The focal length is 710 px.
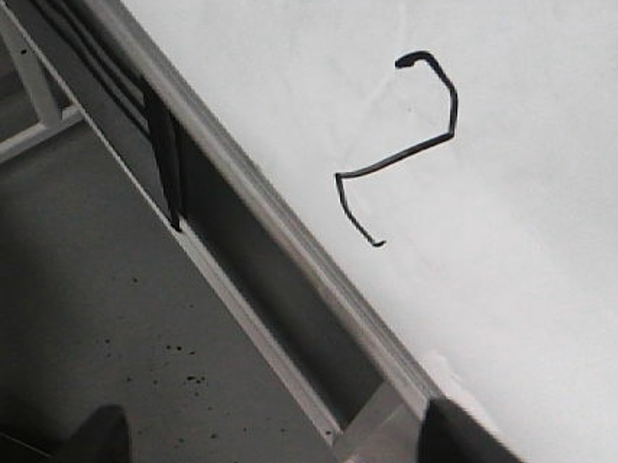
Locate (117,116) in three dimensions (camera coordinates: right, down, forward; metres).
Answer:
(-0.184, -0.111, 0.682)

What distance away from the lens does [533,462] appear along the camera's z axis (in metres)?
0.313

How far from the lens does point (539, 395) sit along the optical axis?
0.304 meters

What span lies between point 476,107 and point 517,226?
2.00 inches

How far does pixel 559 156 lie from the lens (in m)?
0.276

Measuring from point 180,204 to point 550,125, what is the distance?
1.693 ft

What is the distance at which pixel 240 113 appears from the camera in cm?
37.9

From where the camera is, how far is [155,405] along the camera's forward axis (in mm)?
1179

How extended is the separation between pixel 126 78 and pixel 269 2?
27.0 centimetres

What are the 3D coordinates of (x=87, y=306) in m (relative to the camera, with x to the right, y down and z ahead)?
(-0.396, 0.133, 1.251)

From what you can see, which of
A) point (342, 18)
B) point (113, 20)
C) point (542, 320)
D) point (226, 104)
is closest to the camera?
point (542, 320)

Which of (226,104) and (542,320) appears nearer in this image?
(542,320)

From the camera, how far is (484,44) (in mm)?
285

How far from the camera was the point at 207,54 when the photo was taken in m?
0.385

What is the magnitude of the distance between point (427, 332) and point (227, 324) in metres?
0.938

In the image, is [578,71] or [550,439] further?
[550,439]

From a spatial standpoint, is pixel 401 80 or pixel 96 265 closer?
pixel 401 80

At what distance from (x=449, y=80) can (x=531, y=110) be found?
1.48 inches

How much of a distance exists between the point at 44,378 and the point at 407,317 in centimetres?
101.4

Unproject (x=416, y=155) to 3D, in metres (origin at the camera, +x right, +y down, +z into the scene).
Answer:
(0.047, -0.033, 0.316)

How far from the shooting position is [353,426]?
0.597 m

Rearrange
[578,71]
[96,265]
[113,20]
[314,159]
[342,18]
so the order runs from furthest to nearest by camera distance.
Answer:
[96,265] > [113,20] > [314,159] > [342,18] > [578,71]

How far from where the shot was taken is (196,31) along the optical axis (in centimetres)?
38.6
